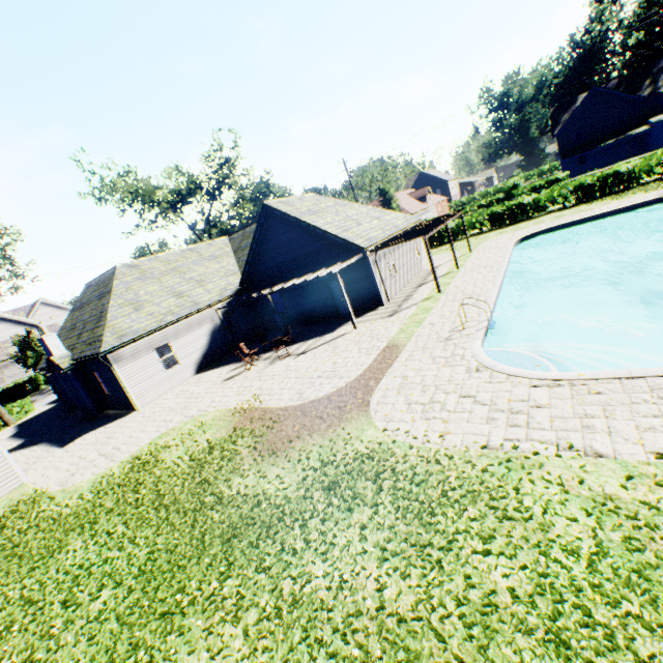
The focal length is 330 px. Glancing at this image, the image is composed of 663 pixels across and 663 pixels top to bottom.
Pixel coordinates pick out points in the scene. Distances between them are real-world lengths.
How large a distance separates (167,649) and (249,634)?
1335 millimetres

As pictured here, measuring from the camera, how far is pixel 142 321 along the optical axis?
59.8ft

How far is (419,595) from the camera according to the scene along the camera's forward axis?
14.2ft

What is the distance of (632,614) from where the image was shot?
341 cm

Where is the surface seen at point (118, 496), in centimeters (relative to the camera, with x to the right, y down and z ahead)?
(-613, 476, 955)

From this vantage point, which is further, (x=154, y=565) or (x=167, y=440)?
(x=167, y=440)

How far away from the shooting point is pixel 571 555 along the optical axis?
4121 millimetres

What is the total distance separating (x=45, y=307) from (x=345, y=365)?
70.4 meters

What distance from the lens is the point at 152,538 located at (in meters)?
7.30

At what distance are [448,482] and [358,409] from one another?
370cm

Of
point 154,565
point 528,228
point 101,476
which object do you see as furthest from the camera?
point 528,228

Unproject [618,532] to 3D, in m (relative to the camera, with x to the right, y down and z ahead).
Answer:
(3.62, 2.54, 4.18)

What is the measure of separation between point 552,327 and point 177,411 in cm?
1698

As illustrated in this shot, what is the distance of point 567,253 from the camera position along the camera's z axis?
74.8 ft

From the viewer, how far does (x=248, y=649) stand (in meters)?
4.47

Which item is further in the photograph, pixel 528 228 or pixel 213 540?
pixel 528 228

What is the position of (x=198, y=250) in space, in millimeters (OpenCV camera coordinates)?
(-10591, -6470, 26375)

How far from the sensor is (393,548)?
5.07 m

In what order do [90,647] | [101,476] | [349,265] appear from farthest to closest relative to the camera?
[349,265], [101,476], [90,647]

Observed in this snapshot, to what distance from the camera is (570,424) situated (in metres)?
6.08

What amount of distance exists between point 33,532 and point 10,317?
5552 cm

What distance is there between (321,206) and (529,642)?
71.3 feet

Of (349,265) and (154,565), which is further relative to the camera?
(349,265)
